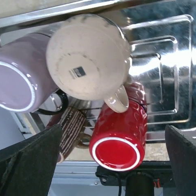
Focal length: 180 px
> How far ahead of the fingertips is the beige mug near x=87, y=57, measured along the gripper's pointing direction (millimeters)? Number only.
65
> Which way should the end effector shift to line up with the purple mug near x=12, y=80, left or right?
left
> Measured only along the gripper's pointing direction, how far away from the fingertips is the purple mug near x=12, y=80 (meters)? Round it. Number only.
0.07
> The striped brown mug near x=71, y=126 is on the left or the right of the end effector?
left
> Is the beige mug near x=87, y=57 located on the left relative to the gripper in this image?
yes
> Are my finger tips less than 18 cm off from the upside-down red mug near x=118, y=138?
yes
